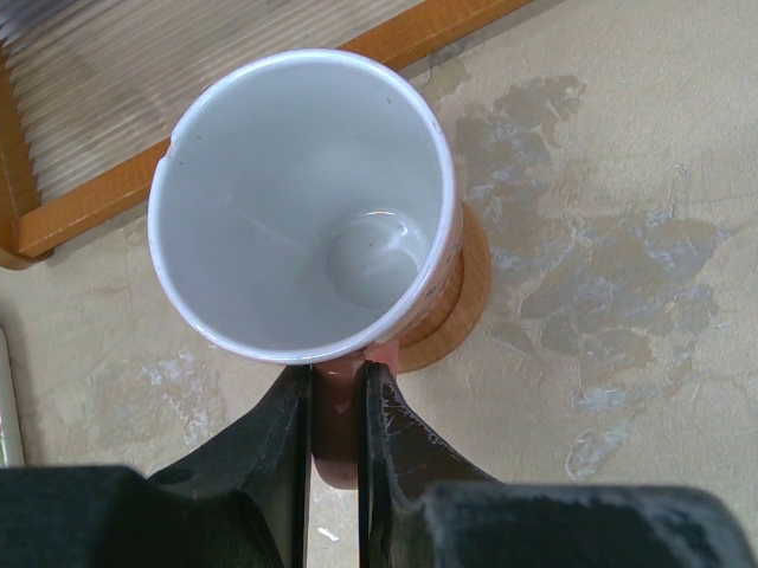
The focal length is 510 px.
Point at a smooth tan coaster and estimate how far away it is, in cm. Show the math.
Location: (435, 337)
Endpoints: (422, 368), (484, 233)
Span in the image = √((484 − 422)² + (368 − 233)²) = 149 px
Real span ≈ 6.3 cm
Distance = focal length × real span ÷ span in the image = 510 × 6.3 ÷ 149 = 21.6 cm
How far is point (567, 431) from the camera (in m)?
0.204
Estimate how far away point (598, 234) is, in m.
0.211
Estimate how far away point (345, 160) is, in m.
0.167
